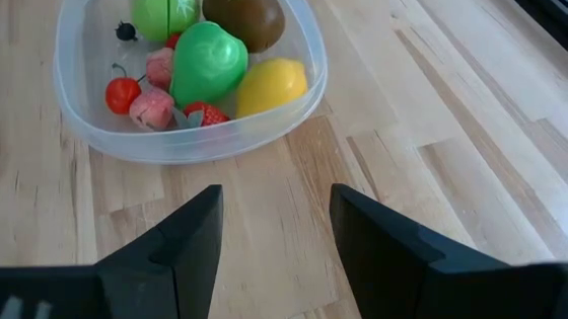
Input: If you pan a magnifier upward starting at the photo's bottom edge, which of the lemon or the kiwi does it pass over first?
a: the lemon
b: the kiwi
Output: a
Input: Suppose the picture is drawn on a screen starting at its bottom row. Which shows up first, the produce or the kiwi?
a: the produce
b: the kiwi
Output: a
